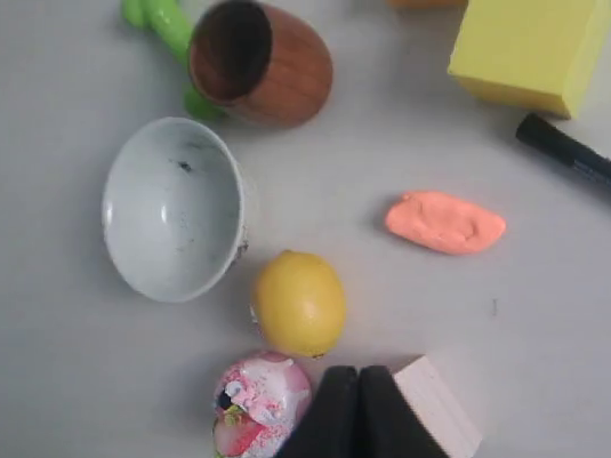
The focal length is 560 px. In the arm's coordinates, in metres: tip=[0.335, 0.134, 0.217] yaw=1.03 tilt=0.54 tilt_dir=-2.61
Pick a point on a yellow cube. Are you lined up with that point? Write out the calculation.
Yellow cube: at (527, 54)
Spot straight below the gripper: (535, 275)
Offset right in the picture ≈ -0.004 m
Offset up in the picture ≈ 0.114 m
Picture right, in the arm's axes = (cos(yaw), sin(yaw)) = (cos(1.03), sin(1.03)) = (0.515, 0.857)
Picture up, in the arm's axes = (-sin(yaw), cos(yaw)) = (-0.857, 0.515)
Move = offset right · picture right + offset up · picture up = -0.004 · (0.515, 0.857) + 0.114 · (-0.857, 0.515) = (-0.100, 0.055) m
Goal = tip + move = (0.335, 0.134) + (-0.100, 0.055) = (0.235, 0.189) m
Distance to move = √((-0.100)² + 0.055²) = 0.114 m
Lined up (within 0.02 m)? 0.114 ≥ 0.02, so no
